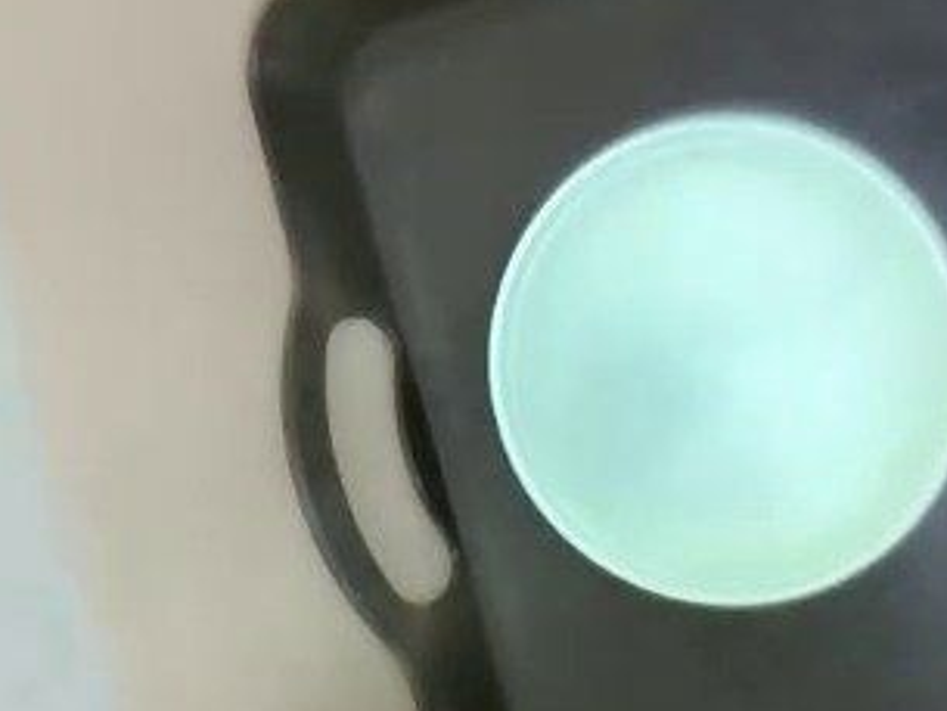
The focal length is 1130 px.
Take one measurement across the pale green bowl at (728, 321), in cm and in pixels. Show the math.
Physical span: about 11.7 cm
Edges: (731, 113), (731, 606)
Span in the image = 606 - 113 = 493 px
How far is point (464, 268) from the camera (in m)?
0.323
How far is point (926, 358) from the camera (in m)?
0.265
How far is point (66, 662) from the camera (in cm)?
137.6
